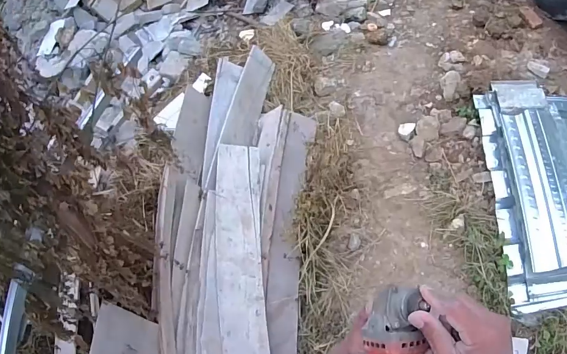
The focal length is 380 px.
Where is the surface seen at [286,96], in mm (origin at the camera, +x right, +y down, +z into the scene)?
(5, -413, 1925)

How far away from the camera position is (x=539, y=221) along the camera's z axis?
1.16m

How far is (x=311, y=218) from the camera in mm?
1454

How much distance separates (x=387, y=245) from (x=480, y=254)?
1.275 ft

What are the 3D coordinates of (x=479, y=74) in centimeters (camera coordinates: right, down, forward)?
(97.7, -53.7, 167.1)

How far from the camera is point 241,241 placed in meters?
1.42

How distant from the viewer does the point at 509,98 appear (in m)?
1.42

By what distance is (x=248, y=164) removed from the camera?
5.147 feet

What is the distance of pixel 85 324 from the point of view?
128.0 cm

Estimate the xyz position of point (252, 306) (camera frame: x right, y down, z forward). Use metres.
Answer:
(-0.135, 0.469, 1.333)

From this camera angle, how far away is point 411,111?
5.681 ft

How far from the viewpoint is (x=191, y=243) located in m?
1.44

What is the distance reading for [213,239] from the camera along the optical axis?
1.43 m

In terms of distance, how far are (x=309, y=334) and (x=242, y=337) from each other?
0.929 ft
